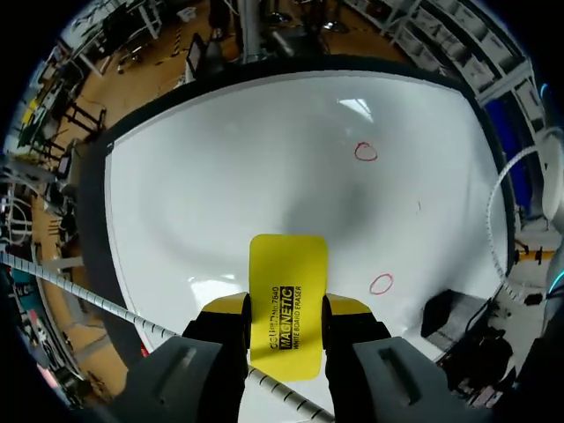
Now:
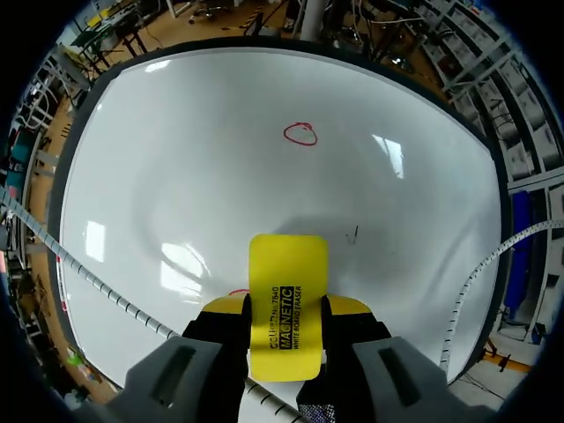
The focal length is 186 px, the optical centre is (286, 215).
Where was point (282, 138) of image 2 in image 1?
[357, 161]
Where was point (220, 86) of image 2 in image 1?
[276, 127]
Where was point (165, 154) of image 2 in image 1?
[267, 210]
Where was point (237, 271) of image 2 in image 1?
[372, 267]
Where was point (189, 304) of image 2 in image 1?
hidden
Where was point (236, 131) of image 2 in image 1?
[322, 167]
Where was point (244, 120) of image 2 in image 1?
[322, 155]
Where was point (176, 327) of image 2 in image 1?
hidden
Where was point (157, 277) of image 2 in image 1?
hidden
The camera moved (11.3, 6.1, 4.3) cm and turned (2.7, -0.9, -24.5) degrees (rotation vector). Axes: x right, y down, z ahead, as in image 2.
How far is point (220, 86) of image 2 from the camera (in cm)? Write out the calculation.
Match in image 1: (276, 127)
Lens distortion: too large to triangulate
Depth ≈ 17.3 cm
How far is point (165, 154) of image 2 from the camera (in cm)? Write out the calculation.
Match in image 1: (267, 210)
Lens distortion: too large to triangulate
Depth ≈ 16.0 cm
